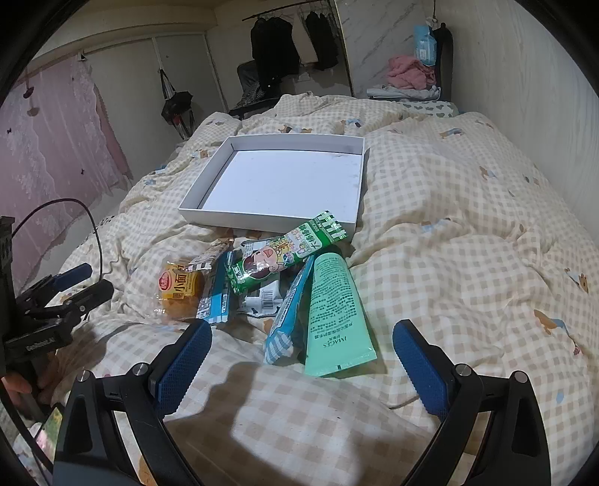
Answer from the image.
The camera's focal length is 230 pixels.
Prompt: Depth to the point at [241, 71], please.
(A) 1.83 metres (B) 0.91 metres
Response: (A) 1.83 metres

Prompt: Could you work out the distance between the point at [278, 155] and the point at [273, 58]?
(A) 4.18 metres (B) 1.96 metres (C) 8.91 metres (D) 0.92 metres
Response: (B) 1.96 metres

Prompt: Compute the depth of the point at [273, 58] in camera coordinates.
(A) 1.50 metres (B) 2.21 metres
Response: (A) 1.50 metres

